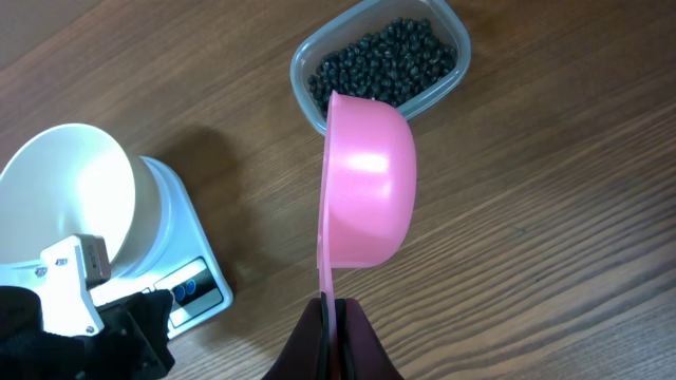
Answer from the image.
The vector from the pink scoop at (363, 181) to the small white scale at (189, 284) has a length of 341 mm.
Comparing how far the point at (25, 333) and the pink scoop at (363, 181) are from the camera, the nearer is the pink scoop at (363, 181).
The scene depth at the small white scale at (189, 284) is 370 mm.
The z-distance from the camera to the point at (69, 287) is 250 mm.
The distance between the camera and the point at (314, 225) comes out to 375 mm.
